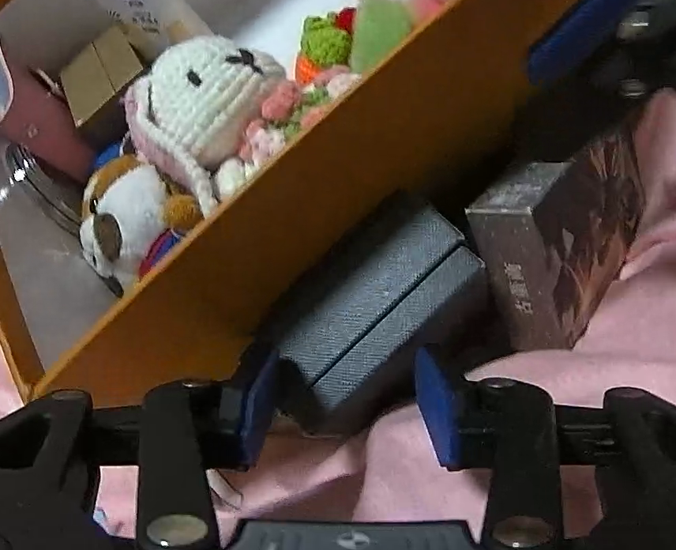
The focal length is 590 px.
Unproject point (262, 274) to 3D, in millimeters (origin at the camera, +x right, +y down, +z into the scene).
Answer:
(-21, 0, 167)

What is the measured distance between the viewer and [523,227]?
16.2cm

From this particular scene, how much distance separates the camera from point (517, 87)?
0.585 feet

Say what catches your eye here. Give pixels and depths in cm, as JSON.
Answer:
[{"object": "dog plush", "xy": [129, 220], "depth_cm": 22.1}, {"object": "white crochet rabbit", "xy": [208, 103], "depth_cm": 20.3}, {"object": "orange box", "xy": [372, 158], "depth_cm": 16.0}, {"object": "dark picture box", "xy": [562, 244], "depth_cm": 16.8}, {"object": "small dark grey case", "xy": [372, 299], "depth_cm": 16.5}]

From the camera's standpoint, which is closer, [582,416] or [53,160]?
[582,416]

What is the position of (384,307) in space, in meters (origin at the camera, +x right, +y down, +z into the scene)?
(0.013, 0.009, 0.164)

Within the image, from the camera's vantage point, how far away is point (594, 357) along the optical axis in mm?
158

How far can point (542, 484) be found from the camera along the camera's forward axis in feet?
0.238

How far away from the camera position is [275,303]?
17.8 centimetres

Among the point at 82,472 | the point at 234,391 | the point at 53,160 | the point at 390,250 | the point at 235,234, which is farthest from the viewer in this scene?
the point at 53,160

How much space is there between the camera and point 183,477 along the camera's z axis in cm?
7.7

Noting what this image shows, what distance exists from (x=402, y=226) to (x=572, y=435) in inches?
3.57

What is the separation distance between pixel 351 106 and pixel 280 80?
0.278 feet

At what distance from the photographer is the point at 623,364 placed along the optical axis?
149mm

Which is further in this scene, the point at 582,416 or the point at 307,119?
the point at 307,119

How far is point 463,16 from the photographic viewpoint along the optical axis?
0.462 feet

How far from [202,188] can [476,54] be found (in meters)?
0.102

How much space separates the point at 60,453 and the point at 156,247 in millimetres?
150
